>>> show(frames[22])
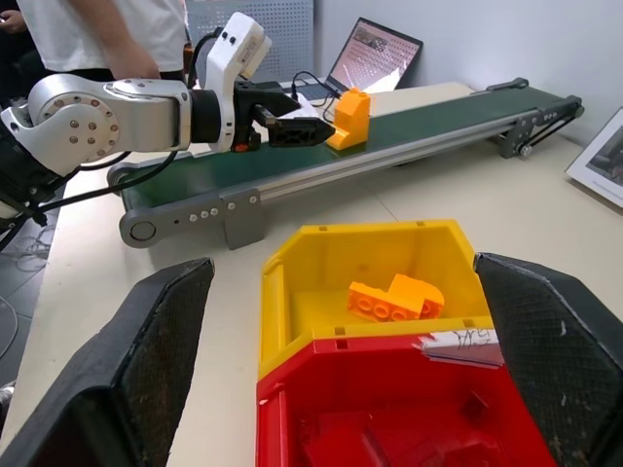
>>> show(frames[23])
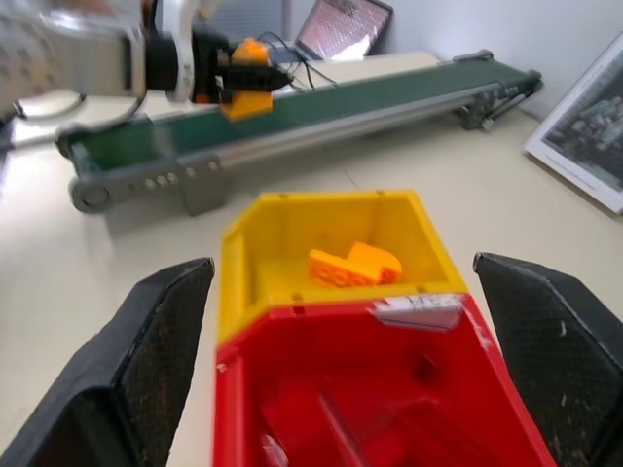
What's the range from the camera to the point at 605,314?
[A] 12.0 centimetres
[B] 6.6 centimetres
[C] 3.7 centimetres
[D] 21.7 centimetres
B

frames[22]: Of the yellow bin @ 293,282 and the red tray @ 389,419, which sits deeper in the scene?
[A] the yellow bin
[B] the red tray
A

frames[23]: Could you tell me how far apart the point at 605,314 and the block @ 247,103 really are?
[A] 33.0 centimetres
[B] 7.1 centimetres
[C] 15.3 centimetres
A

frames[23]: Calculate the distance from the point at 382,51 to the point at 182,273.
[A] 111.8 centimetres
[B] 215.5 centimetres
A

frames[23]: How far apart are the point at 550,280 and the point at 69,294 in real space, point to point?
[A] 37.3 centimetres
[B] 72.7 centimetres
A

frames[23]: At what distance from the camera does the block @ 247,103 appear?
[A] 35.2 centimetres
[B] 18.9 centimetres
A

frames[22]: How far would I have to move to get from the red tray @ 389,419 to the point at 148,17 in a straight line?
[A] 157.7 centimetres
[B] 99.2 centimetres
B

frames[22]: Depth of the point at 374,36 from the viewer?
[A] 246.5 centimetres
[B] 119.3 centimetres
B

